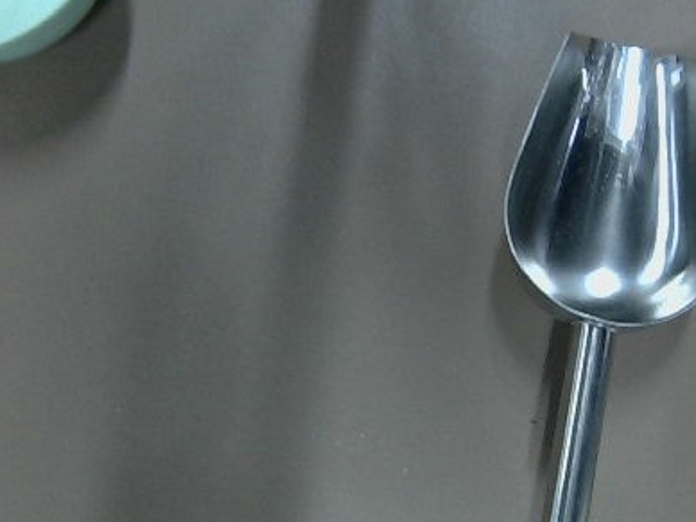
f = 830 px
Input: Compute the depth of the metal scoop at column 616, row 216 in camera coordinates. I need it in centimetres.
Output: 36.0
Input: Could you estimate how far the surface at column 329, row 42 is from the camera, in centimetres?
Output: 40.8
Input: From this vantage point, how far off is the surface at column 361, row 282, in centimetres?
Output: 39.0
